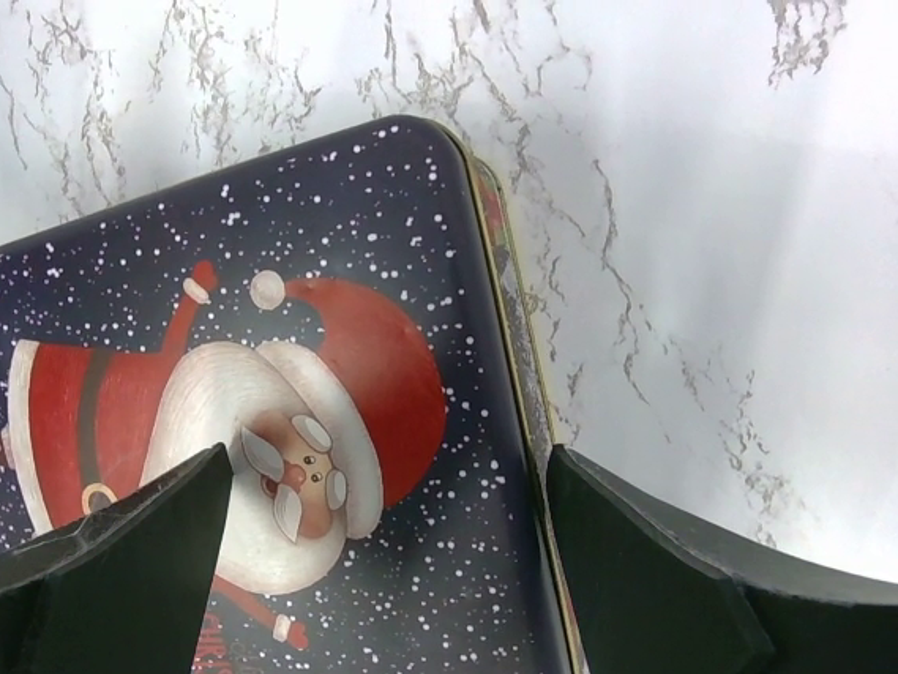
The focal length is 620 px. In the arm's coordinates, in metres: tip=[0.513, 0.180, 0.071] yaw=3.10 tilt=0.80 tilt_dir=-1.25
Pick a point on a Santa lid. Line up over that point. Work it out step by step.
Santa lid: pixel (370, 382)
Going straight down, the gripper lands at: (385, 466)
Offset right in the picture ≈ 0.000 m
Offset up in the picture ≈ 0.021 m
Picture right, in the arm's axes = (cos(yaw), sin(yaw)) = (cos(3.10), sin(3.10)) = (-0.999, 0.042)
Picture up, in the arm's axes = (-sin(yaw), cos(yaw)) = (-0.042, -0.999)
Move = offset right × picture right + offset up × picture up = 0.000 × (-0.999, 0.042) + 0.021 × (-0.042, -0.999) = (-0.001, -0.021) m
Goal = tip + move = (0.513, 0.180) + (-0.001, -0.021) = (0.512, 0.159) m
Length of the move = √((-0.001)² + (-0.021)²) = 0.021 m
Already lined up (within 0.02 m)? 0.021 ≥ 0.02, so no
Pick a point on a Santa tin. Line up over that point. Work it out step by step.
Santa tin: pixel (292, 307)
Going straight down, the gripper lands at: (385, 466)
Offset right in the picture ≈ -0.019 m
Offset up in the picture ≈ 0.038 m
Picture right, in the arm's axes = (cos(yaw), sin(yaw)) = (cos(3.10), sin(3.10)) = (-0.999, 0.042)
Picture up, in the arm's axes = (-sin(yaw), cos(yaw)) = (-0.042, -0.999)
Move = offset right × picture right + offset up × picture up = -0.019 × (-0.999, 0.042) + 0.038 × (-0.042, -0.999) = (0.017, -0.039) m
Goal = tip + move = (0.513, 0.180) + (0.017, -0.039) = (0.530, 0.141) m
Length of the move = √(0.017² + (-0.039)²) = 0.043 m
Already lined up (within 0.02 m)? 0.043 ≥ 0.02, so no
